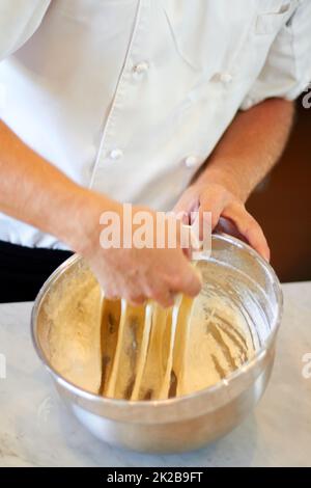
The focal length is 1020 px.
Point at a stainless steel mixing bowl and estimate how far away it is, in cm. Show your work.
Position in the image: (200, 405)
Endpoints: (88, 428), (281, 293)
Apparent span = sqrt((281 - 88)**2 + (428 - 293)**2) = 236 px
True span ~ 32.0 cm
Distance from the camera = focal length * true span / apparent span = 1020 * 32.0 / 236 = 138.3 cm
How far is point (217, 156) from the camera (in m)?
1.90
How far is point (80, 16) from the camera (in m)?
1.55
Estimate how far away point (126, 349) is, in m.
1.56
